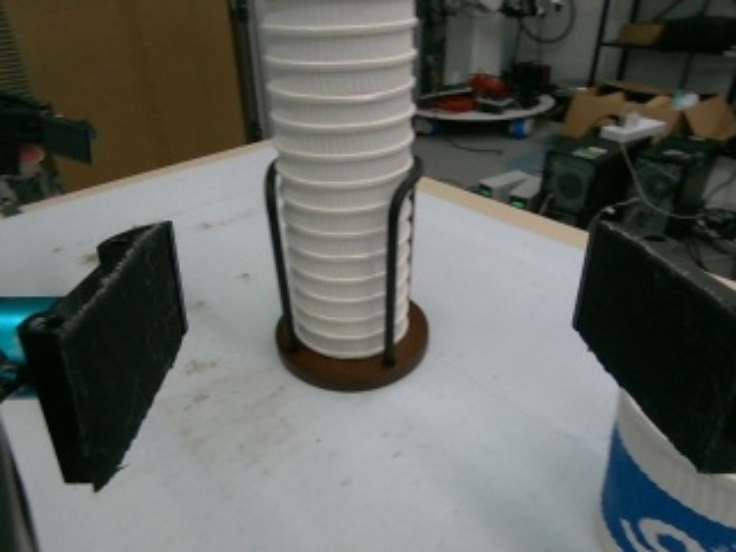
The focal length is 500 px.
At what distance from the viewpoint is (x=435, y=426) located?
28.8 centimetres

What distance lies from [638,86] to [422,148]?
45.87 inches

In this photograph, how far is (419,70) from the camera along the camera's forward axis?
123.22 inches

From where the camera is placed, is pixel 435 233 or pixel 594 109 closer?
pixel 435 233

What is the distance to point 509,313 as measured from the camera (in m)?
0.38

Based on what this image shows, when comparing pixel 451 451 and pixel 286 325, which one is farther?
pixel 286 325

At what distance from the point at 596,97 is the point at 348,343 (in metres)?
2.63

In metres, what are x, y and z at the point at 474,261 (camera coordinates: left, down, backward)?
(-0.094, -0.013, -0.448)

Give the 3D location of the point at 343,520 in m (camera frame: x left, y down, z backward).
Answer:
(0.012, 0.117, -0.239)

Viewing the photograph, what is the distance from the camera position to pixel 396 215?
0.26 m

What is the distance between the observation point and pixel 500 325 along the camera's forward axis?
368mm

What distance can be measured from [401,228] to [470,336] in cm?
11.1

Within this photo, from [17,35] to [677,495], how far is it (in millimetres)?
2005

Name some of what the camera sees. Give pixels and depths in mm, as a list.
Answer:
- cup (681,507): 174 mm

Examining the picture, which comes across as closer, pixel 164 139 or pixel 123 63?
pixel 123 63

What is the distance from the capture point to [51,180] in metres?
1.99

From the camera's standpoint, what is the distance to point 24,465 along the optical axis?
0.26 meters

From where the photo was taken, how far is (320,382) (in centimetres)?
31.1
